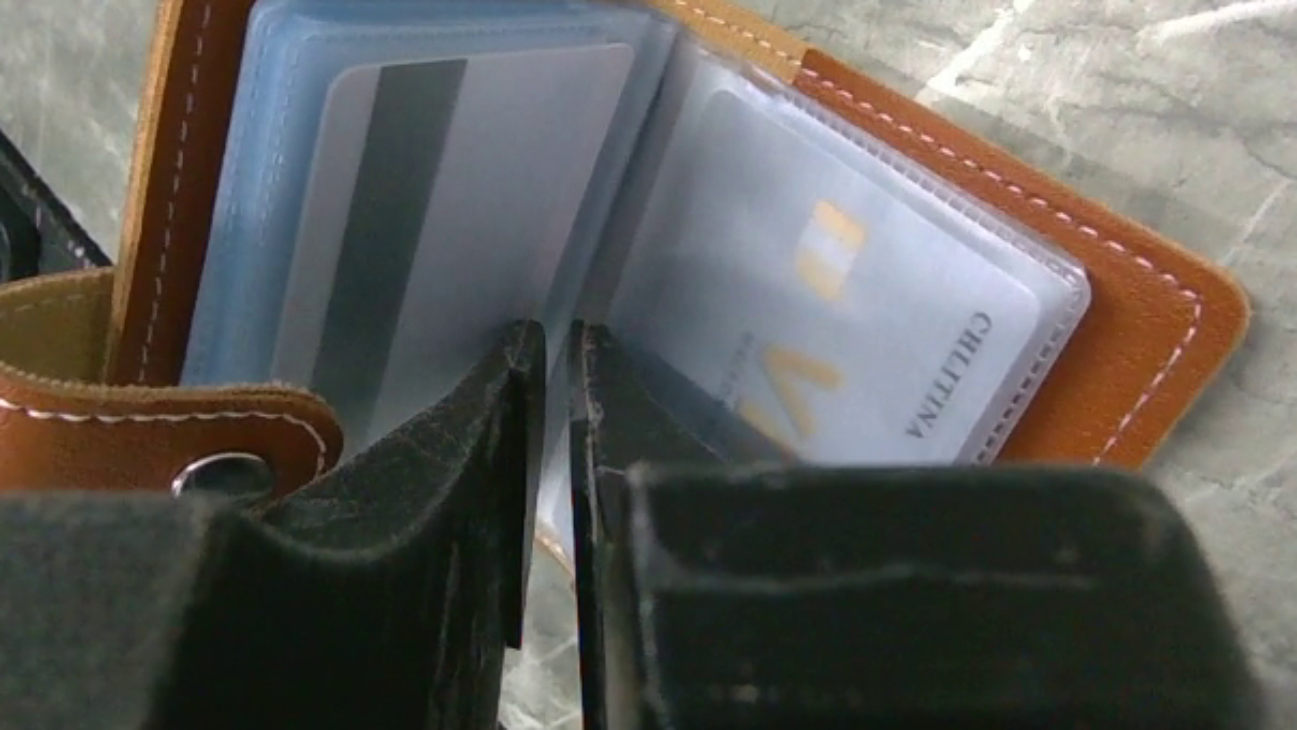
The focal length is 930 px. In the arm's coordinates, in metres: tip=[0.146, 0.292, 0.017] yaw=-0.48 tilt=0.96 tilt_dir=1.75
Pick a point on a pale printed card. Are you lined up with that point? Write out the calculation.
Pale printed card: at (870, 297)
Going straight down, the gripper lands at: (596, 331)
Offset right in the image ≈ 0.056 m
Offset up in the image ≈ 0.018 m
Image right, in the arm's axes = (cos(yaw), sin(yaw)) = (cos(-0.48), sin(-0.48)) = (0.887, -0.462)
Image up, in the arm's axes = (-sin(yaw), cos(yaw)) = (0.462, 0.887)
Move = offset right × image right + offset up × image up = 0.056 × (0.887, -0.462) + 0.018 × (0.462, 0.887) = (0.058, -0.010) m
New position = tip + move = (0.146, 0.292) + (0.058, -0.010) = (0.204, 0.282) m
Distance to move = √(0.058² + (-0.010)²) = 0.059 m
Lined up (within 0.02 m)? 0.059 ≥ 0.02, so no
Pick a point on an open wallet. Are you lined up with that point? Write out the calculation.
Open wallet: at (1147, 340)
Going straight down, the gripper lands at: (596, 331)
Offset right in the image ≈ 0.082 m
Offset up in the image ≈ 0.016 m
Image right, in the arm's axes = (cos(yaw), sin(yaw)) = (cos(-0.48), sin(-0.48)) = (0.887, -0.462)
Image up, in the arm's axes = (-sin(yaw), cos(yaw)) = (0.462, 0.887)
Move = offset right × image right + offset up × image up = 0.082 × (0.887, -0.462) + 0.016 × (0.462, 0.887) = (0.080, -0.024) m
New position = tip + move = (0.146, 0.292) + (0.080, -0.024) = (0.226, 0.268) m
Distance to move = √(0.080² + (-0.024)²) = 0.084 m
Lined up (within 0.02 m)? 0.084 ≥ 0.02, so no
